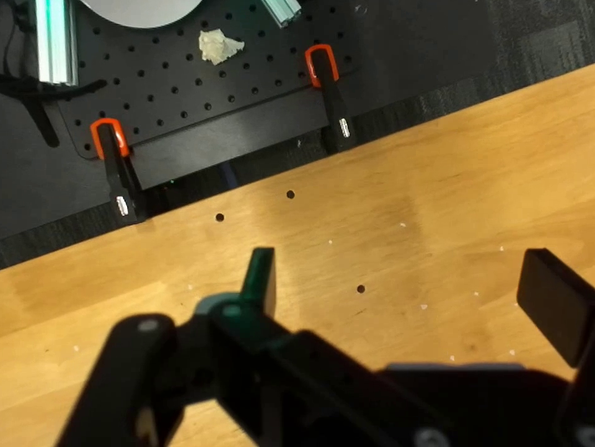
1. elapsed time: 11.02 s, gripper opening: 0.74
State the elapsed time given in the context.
The elapsed time is 11.02 s.
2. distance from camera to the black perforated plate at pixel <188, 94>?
48 centimeters or so.
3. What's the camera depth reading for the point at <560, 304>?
Close to 13 centimeters.
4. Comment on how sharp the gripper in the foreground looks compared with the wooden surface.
The gripper in the foreground looks blurrier than the wooden surface.
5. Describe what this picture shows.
A black gripper hangs over a light wooden surface, next to a dark surface where a black perforated plate is held by two black and orange clamps and a small pale, crumpled-looking piece lies on the plate.
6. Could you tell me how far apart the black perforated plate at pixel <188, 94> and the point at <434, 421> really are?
Around 46 centimeters.
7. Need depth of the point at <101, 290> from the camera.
I'd estimate 51 centimeters.
